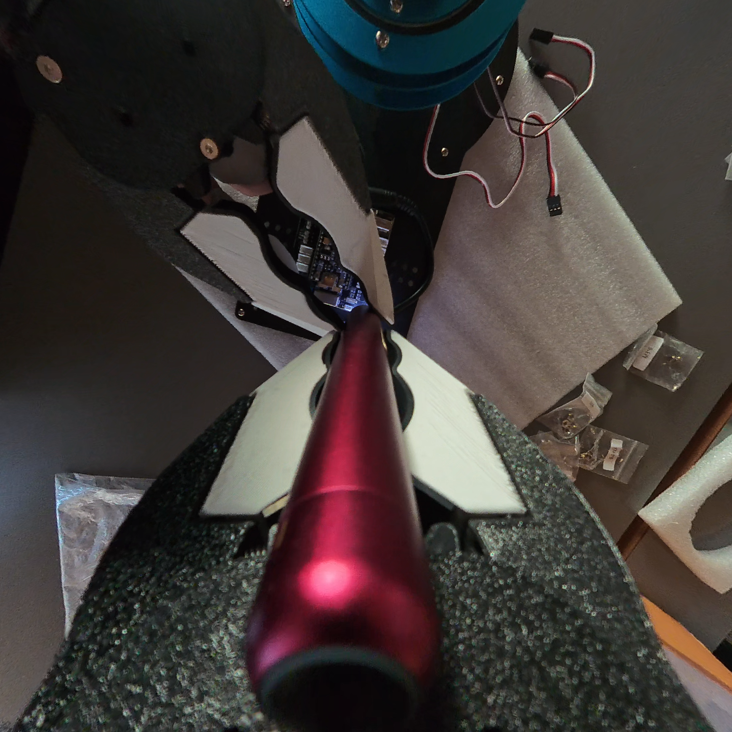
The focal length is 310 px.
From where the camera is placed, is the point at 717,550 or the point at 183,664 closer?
the point at 183,664

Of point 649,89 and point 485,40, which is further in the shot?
point 649,89

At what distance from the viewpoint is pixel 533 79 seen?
21.4cm

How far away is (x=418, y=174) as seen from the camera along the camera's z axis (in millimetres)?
216

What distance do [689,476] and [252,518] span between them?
0.39 m

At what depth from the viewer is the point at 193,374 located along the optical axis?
25.2cm

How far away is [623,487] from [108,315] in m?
0.47

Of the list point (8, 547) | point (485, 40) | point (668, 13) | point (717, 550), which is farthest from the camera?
point (717, 550)

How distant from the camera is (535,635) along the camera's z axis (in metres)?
0.04

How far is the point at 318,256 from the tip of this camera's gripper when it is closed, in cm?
7.8

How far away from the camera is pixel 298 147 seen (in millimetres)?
115

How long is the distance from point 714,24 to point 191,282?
41.6 centimetres

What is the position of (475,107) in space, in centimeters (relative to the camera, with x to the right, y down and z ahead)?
(7.4, -17.5, 20.8)

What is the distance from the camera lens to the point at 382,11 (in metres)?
0.14

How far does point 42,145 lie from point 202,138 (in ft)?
0.71

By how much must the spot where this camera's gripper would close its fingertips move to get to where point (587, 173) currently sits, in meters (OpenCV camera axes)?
(0.165, -0.128, 0.076)

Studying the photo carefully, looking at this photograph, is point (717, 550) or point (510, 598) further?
point (717, 550)

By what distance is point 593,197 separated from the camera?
232 millimetres

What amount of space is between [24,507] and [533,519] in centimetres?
40.2

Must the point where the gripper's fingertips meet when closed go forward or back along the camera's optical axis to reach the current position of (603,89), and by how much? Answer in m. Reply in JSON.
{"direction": "forward", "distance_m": 0.068}

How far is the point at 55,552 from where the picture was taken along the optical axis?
0.28 m

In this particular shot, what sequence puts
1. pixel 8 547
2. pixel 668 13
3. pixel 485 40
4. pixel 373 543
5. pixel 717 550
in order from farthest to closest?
pixel 717 550
pixel 8 547
pixel 668 13
pixel 485 40
pixel 373 543

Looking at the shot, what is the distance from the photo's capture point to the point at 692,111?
225mm

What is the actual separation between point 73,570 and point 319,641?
38.7 cm

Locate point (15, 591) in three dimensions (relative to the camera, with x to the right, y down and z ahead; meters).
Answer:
(-0.325, 0.209, 0.285)

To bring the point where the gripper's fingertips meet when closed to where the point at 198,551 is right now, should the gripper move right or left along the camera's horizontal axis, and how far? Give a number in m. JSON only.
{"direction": "left", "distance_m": 0.030}

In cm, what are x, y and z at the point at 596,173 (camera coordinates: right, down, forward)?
(17.1, -14.3, 22.8)
